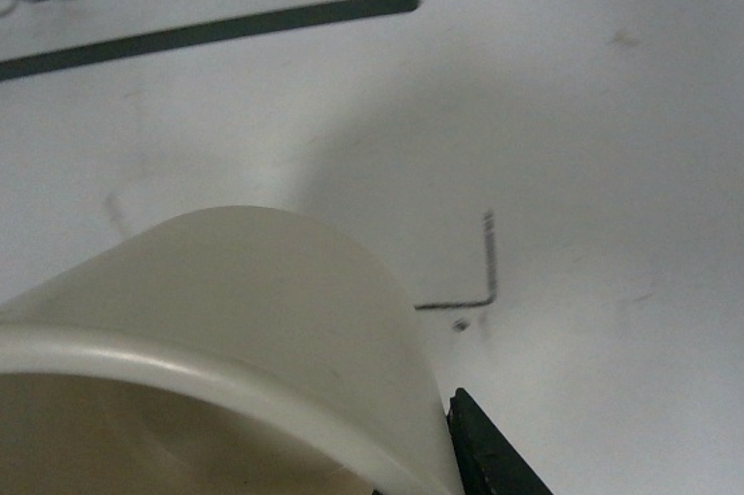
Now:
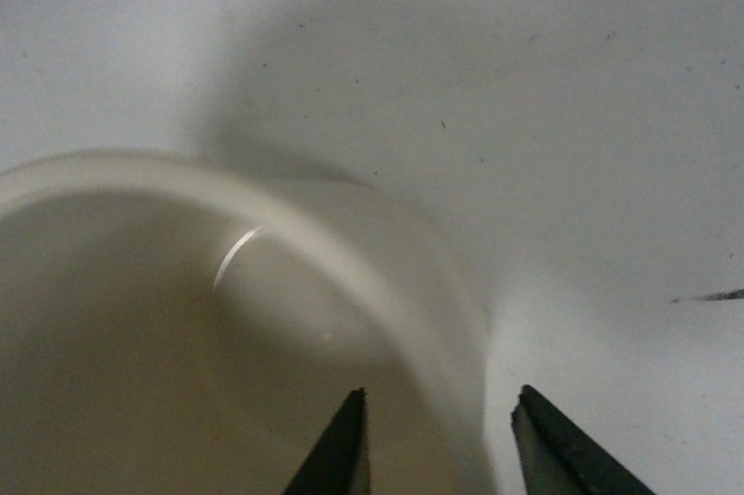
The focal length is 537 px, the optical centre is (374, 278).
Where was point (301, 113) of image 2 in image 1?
[175, 174]
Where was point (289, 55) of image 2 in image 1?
[172, 138]
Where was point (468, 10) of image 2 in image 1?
[278, 121]
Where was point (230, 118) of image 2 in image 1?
[132, 173]
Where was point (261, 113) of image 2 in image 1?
[151, 172]
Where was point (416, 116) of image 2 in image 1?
[242, 181]
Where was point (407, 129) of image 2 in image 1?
[236, 189]
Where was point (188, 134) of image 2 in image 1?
[105, 181]
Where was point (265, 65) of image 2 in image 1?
[157, 143]
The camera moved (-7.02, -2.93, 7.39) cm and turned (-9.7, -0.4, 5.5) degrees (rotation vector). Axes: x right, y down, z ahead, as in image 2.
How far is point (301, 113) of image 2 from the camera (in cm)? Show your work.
Match in image 1: (175, 174)
Lens distortion: small
Without the rotation = (175, 174) rotated by (9.7, 0.4, -5.5) degrees = (156, 97)
Parallax in x = 156 - 301 = -145 px
Pixels from centre = 156 - 374 = -218 px
Depth = (focal length * move right - pixels from centre * move ahead) / parallax = (537 * (-7.02) - (-218) * 7.39) / (-145) = (-3769.74 - (-1611.02)) / (-145) = -2158.72 / (-145) = 14.9 cm
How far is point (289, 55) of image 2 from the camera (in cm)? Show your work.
Match in image 1: (172, 138)
Lens distortion: small
Without the rotation = (172, 138) rotated by (9.7, 0.4, -5.5) degrees = (147, 58)
Parallax in x = 147 - 289 = -142 px
Pixels from centre = 147 - 374 = -227 px
Depth = (focal length * move right - pixels from centre * move ahead) / parallax = (537 * (-7.02) - (-227) * 7.39) / (-142) = (-3769.74 - (-1677.53)) / (-142) = -2092.21 / (-142) = 14.7 cm
